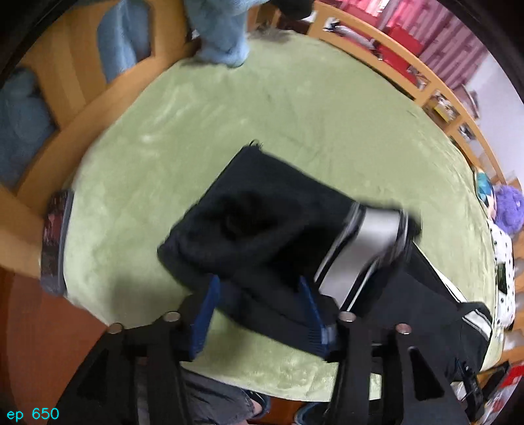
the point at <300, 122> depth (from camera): 35.5 cm.
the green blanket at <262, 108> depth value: 34.6 cm.
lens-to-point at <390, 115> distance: 51.3 cm.
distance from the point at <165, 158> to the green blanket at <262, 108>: 21.7 cm.
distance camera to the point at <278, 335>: 19.9 cm.
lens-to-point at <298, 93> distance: 40.1 cm.
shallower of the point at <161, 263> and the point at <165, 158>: The point at <161, 263>.
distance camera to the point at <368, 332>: 6.2 cm.
